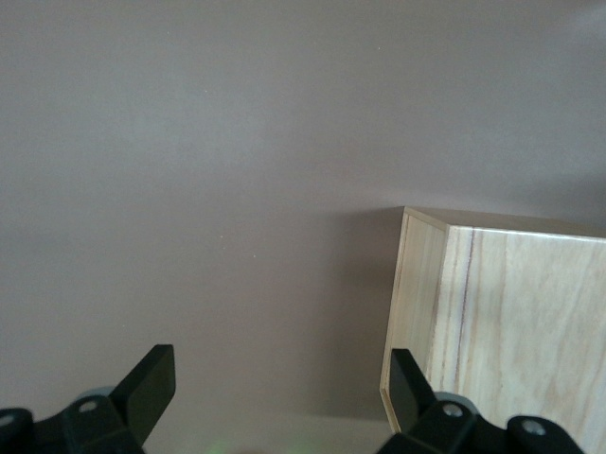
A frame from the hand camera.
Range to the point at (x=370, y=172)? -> 61.8cm from the camera.
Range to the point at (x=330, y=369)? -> 67.8cm from the camera.
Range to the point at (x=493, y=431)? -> 10.4cm from the camera.
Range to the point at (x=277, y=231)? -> 63.8cm from the camera.
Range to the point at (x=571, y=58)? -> 58.3cm from the camera.
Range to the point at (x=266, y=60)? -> 59.2cm from the camera.
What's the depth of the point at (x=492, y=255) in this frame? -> It's about 42.2cm away.
